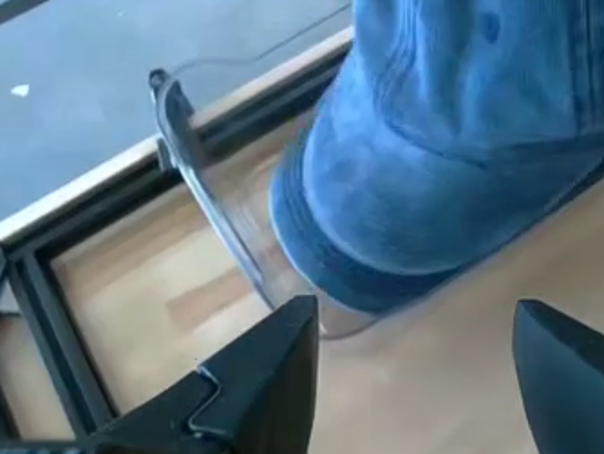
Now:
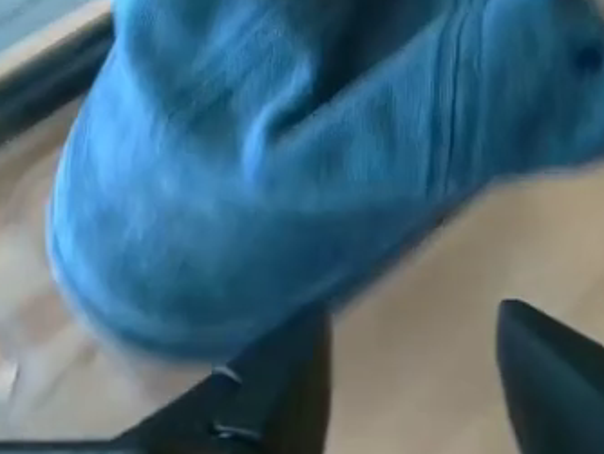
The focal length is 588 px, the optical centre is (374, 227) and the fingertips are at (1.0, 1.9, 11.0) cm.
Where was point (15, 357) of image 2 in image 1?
[258, 285]
